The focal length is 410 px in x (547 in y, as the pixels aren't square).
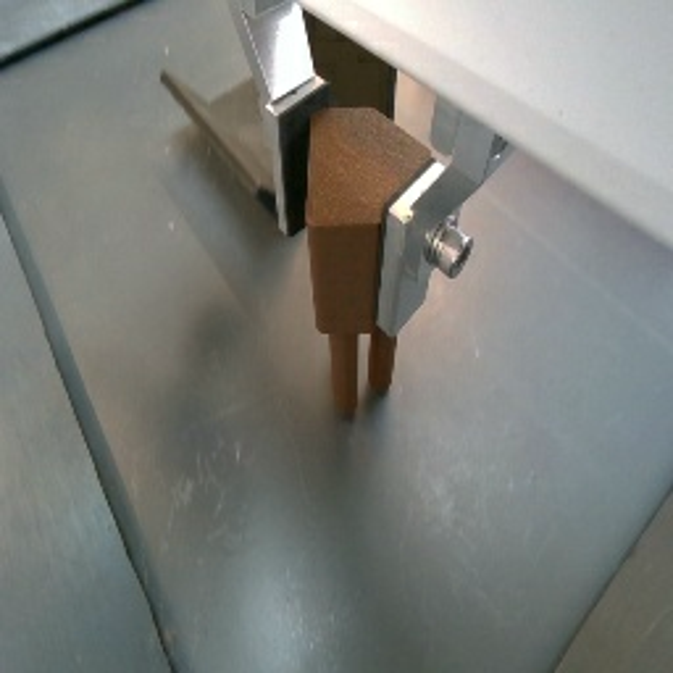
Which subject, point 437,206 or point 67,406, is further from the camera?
point 67,406

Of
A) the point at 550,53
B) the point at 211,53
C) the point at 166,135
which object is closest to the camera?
the point at 550,53

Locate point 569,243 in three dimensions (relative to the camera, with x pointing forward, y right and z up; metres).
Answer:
(0.241, 0.142, 0.042)

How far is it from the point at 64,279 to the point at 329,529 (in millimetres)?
198

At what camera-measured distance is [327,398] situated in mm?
206

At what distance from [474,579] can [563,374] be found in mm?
92

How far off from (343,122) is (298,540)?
0.419 feet

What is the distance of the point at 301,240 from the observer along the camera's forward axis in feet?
0.829

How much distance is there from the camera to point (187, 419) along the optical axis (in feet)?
0.671

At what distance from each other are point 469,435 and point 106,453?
175 mm

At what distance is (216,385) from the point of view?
21.2 cm

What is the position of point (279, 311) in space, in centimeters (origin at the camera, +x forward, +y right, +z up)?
(23.0, -2.7, 1.0)

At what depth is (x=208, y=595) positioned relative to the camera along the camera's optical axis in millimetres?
170

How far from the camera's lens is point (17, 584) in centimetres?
14.0

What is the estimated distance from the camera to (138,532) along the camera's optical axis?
182 mm

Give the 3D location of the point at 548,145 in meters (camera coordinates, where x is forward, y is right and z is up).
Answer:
(0.065, 0.035, 0.023)

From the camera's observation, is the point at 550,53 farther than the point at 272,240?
No

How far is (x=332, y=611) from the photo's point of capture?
16.5cm

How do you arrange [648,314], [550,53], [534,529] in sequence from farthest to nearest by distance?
[648,314], [534,529], [550,53]

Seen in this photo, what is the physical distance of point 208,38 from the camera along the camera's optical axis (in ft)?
1.191

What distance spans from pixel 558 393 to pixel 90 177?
0.314 meters

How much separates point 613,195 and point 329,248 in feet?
0.231

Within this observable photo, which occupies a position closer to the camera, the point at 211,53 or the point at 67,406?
the point at 67,406
